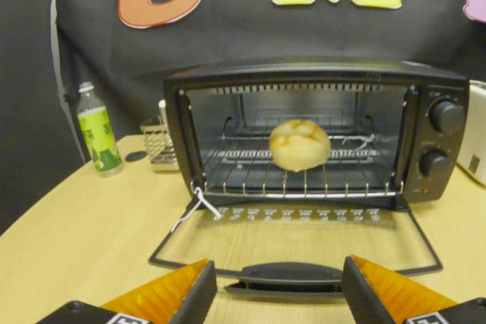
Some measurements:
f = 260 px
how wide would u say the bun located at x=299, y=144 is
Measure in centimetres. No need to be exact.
7 cm
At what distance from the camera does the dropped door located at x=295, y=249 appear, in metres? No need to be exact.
0.26 m
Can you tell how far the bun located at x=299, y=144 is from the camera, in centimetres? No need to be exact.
26 cm
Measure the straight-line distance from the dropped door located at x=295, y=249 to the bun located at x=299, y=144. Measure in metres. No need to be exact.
0.13 m
